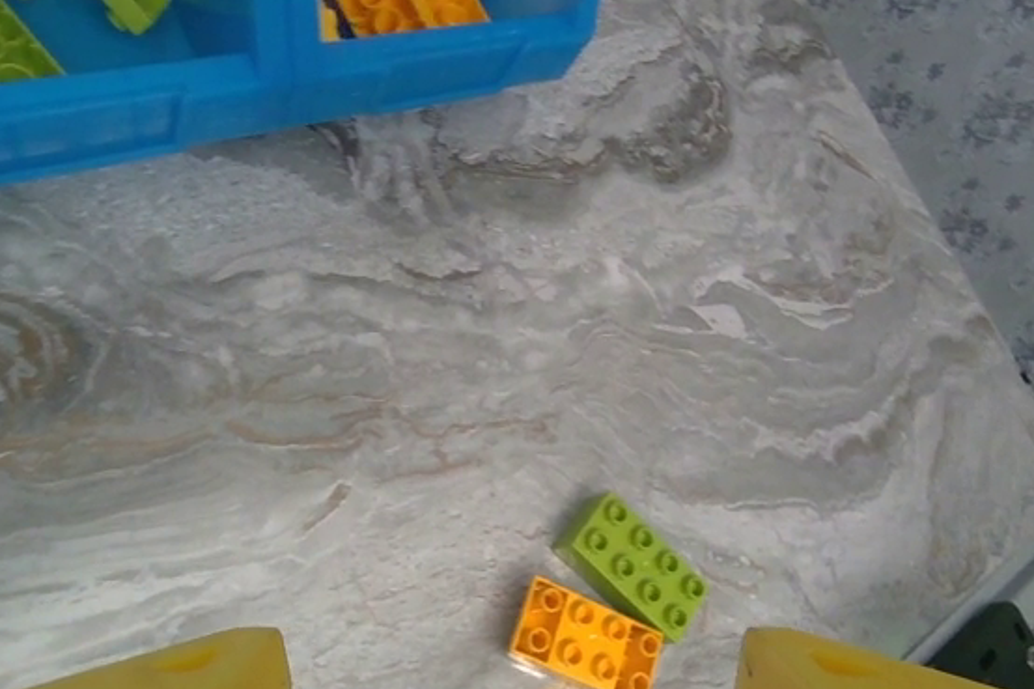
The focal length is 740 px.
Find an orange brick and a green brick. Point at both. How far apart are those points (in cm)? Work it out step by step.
Orange brick: pixel (570, 635), depth ≈ 29.1 cm
Green brick: pixel (618, 555), depth ≈ 30.8 cm
Offset across the image ≈ 3.6 cm
Depth offset = 30.8 - 29.1 = 1.7 cm
Straight-line distance = sqrt(offset across the image^2 + depth offset^2) = sqrt(3.6^2 + 1.7^2) = 4.0 cm
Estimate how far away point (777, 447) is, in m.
0.389
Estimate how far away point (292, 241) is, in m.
0.314
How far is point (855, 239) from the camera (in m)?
0.469
